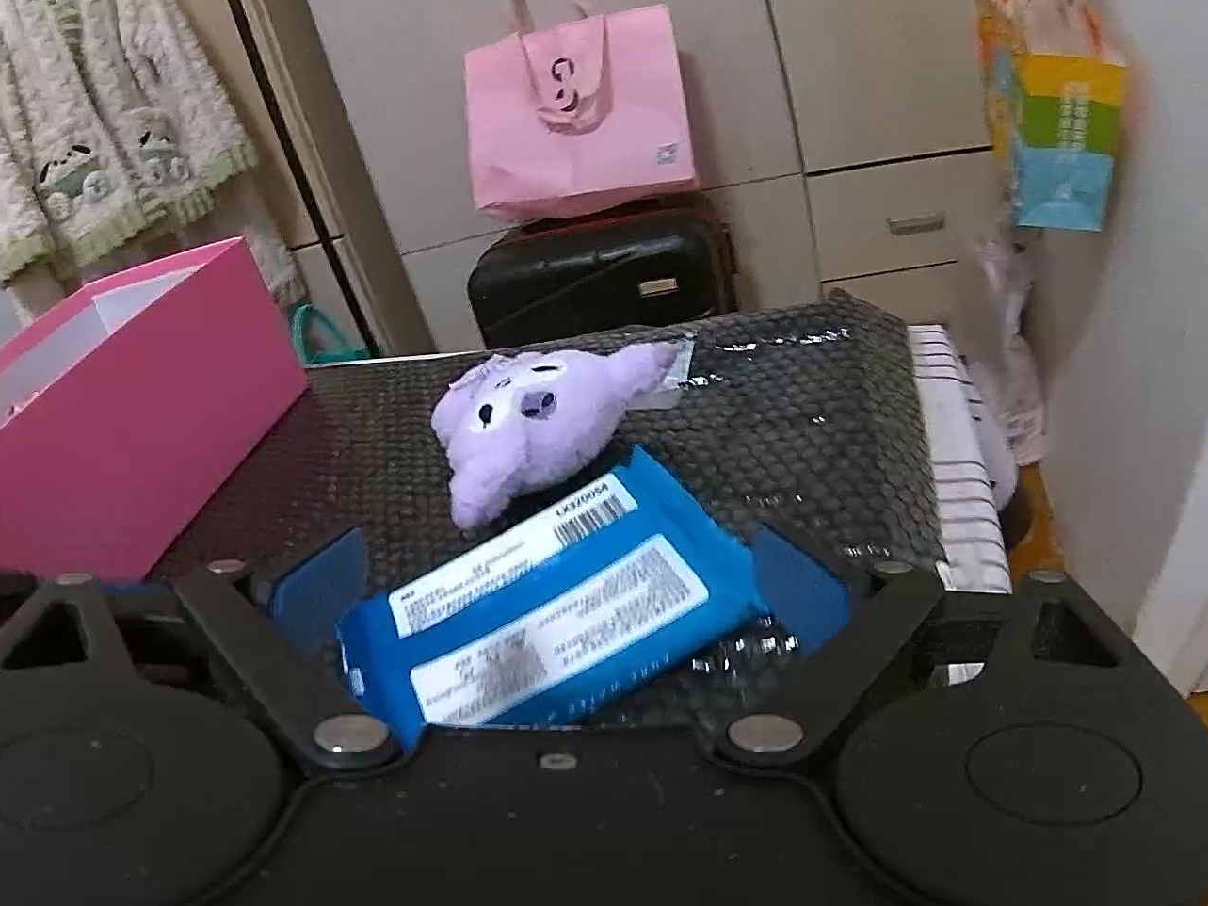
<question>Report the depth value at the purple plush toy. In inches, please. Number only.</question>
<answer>10.7</answer>
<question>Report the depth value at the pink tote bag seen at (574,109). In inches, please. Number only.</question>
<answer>35.6</answer>
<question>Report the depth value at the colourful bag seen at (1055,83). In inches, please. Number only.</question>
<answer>19.3</answer>
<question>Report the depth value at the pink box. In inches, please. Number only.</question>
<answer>11.0</answer>
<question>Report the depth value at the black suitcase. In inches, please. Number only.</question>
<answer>34.9</answer>
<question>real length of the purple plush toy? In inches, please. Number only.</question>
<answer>3.8</answer>
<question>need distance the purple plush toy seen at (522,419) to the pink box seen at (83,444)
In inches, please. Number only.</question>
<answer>8.4</answer>
